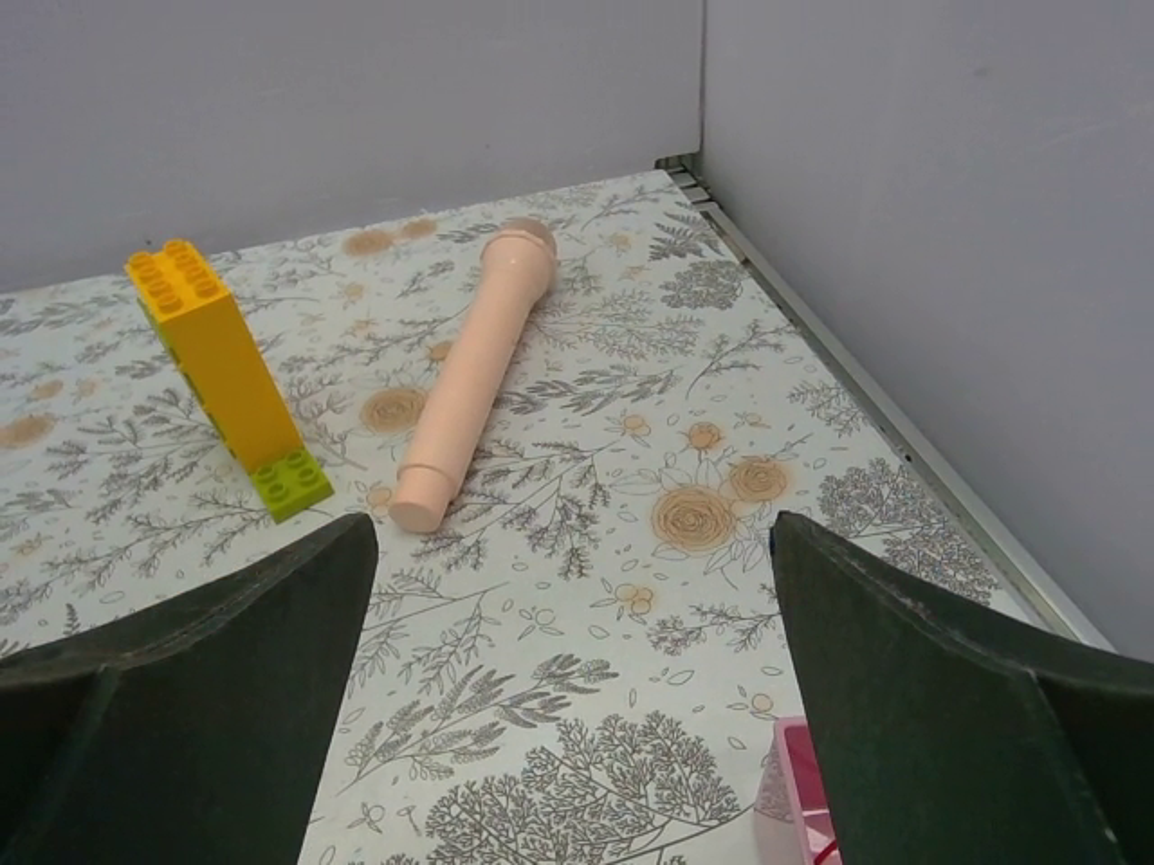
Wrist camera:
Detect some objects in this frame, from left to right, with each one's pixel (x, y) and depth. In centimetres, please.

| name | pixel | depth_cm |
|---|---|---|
| yellow and green block | [193, 314] | 30.2 |
| peach plastic cylinder | [520, 262] | 43.5 |

